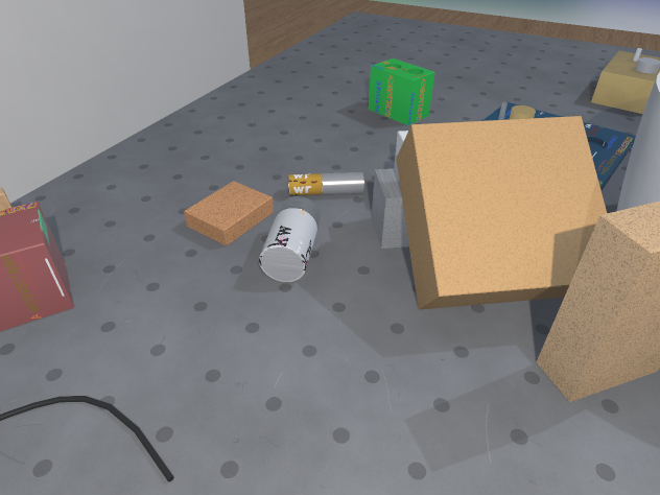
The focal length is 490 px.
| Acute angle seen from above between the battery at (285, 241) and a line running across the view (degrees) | 81° |
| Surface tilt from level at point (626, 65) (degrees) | 0° |
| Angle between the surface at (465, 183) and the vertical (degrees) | 55° |
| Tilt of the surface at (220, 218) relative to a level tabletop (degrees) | 0° |
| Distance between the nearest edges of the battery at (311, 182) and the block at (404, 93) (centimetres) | 14 centimeters |
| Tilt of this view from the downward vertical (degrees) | 51° |
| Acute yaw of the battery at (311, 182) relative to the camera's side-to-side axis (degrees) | 4° |
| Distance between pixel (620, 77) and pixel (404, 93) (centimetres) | 26 centimeters |
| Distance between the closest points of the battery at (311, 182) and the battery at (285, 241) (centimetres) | 4 centimeters |
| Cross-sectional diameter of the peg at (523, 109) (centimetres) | 2 centimeters |
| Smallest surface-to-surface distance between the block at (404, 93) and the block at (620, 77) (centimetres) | 21 centimeters |
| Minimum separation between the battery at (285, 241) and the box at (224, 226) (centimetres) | 2 centimeters |
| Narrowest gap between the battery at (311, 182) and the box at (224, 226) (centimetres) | 2 centimeters |
